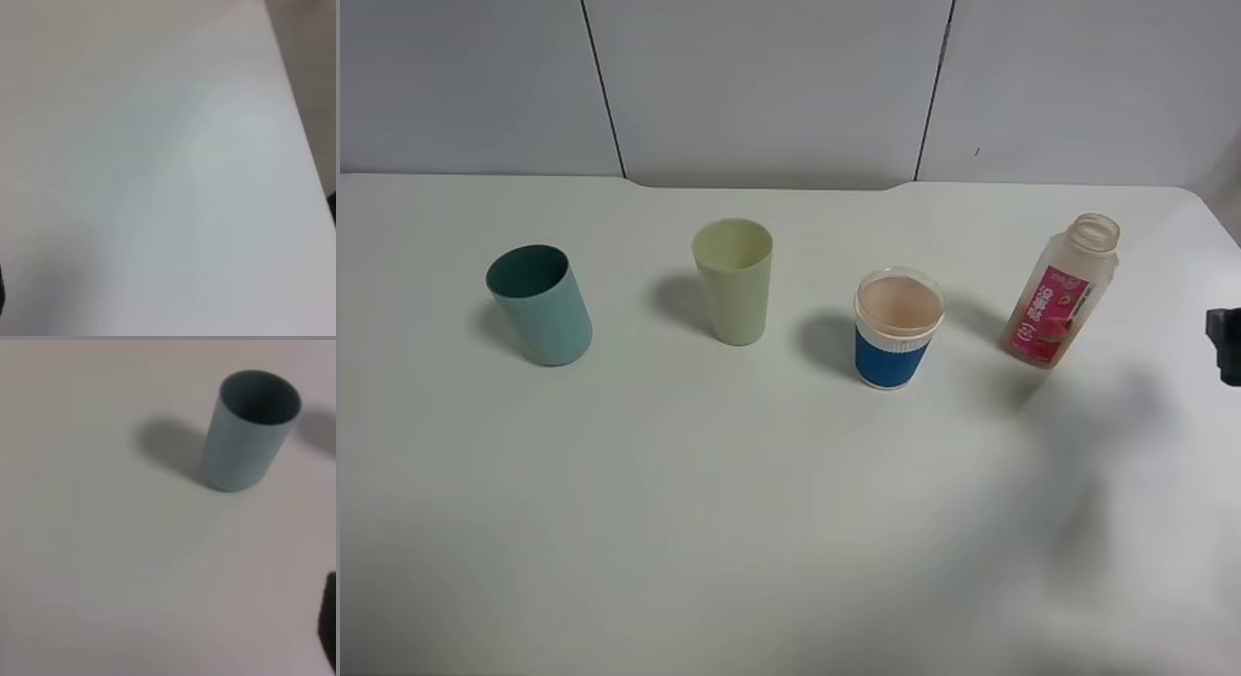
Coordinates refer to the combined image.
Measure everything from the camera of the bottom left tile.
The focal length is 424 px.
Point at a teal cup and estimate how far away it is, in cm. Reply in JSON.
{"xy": [251, 429], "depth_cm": 32.0}
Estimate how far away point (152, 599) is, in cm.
31.5
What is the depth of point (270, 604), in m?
0.318
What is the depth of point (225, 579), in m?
0.329
